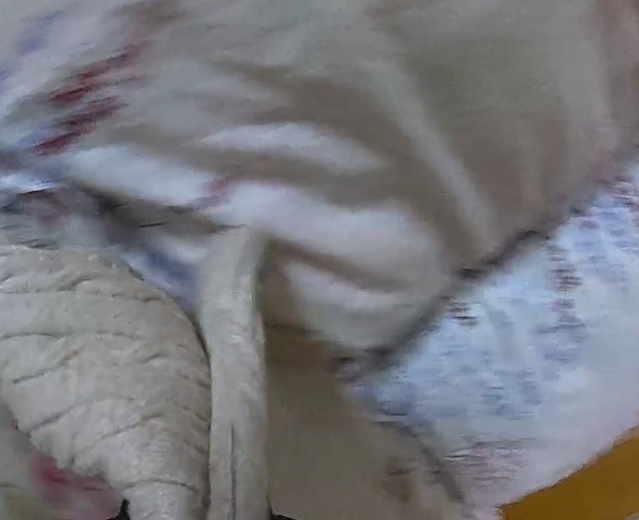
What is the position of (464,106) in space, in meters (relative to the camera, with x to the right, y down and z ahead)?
(0.056, -0.058, 0.174)

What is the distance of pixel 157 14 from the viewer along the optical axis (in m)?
0.12

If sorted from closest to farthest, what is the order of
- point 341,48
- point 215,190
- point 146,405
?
point 146,405, point 341,48, point 215,190

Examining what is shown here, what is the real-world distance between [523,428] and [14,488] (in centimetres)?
40.7

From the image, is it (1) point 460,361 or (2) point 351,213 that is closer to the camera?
(2) point 351,213

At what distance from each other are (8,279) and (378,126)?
0.416ft

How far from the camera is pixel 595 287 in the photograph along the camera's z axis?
33.7 centimetres

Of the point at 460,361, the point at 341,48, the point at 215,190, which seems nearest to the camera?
the point at 341,48

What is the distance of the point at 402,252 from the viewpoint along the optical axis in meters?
0.23

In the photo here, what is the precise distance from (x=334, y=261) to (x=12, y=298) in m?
0.13

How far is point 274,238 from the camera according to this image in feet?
0.63

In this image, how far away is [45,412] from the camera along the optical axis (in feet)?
0.32

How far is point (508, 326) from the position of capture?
1.112 ft

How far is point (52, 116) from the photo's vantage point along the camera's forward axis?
132 mm

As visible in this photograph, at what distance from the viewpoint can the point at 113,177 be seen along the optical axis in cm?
15.4

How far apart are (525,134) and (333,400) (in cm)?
17.1

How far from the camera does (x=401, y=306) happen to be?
0.833 feet

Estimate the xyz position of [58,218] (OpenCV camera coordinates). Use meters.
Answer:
(-0.100, -0.019, 0.175)

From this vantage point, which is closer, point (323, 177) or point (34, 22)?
point (34, 22)

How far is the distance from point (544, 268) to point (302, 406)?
0.21 meters

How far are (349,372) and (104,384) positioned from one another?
0.712 ft

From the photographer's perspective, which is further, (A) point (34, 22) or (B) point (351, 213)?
(B) point (351, 213)

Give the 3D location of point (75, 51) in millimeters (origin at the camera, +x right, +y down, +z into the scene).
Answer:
(-62, -62, 118)
